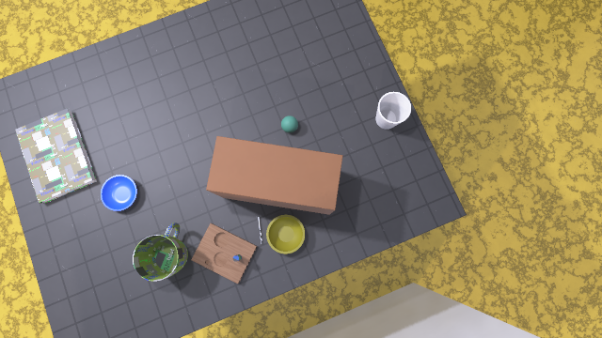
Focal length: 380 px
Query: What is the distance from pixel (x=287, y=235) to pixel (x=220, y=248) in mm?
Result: 150 mm
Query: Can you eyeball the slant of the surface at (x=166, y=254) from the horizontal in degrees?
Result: 0°
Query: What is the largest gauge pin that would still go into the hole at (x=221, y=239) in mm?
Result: 33 mm
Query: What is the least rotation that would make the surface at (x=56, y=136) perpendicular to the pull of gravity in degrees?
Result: 0°
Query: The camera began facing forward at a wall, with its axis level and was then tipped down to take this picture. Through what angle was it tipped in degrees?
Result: 80°
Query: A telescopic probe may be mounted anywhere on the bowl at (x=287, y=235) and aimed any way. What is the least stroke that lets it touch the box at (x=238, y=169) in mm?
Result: 16 mm
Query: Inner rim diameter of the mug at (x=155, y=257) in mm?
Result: 88 mm
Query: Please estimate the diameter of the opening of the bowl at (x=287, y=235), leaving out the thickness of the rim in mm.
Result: 75 mm
